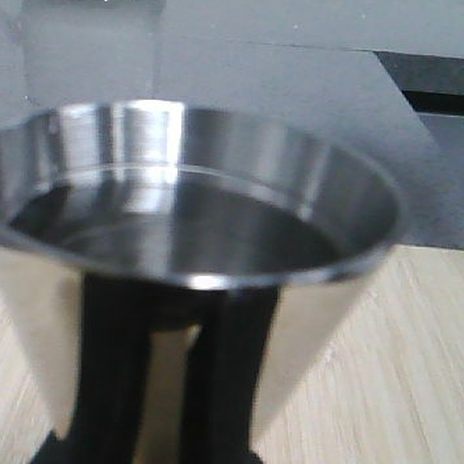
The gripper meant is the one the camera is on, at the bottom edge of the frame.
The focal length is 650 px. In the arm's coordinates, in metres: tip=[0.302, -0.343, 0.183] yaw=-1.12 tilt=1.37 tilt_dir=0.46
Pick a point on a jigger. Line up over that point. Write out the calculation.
Jigger: at (179, 243)
Where the gripper would land: (144, 453)
Gap right in the image ≈ 0.005 m
Gap up in the image ≈ -0.002 m
Image right, in the arm's axes = (cos(yaw), sin(yaw)) = (cos(-1.12), sin(-1.12)) = (0.436, -0.900)
Image up, in the arm's axes = (-sin(yaw), cos(yaw)) = (0.900, 0.436)
Move = gap right × image right + gap up × image up = 0.005 × (0.436, -0.900) + (-0.002) × (0.900, 0.436) = (0.000, -0.005) m
Goal = tip + move = (0.302, -0.343) + (0.000, -0.005) = (0.302, -0.348) m
Distance to move = √(0.000² + (-0.005)²) = 0.005 m
Lined up before the move (within 0.02 m)? 0.005 < 0.02, so yes
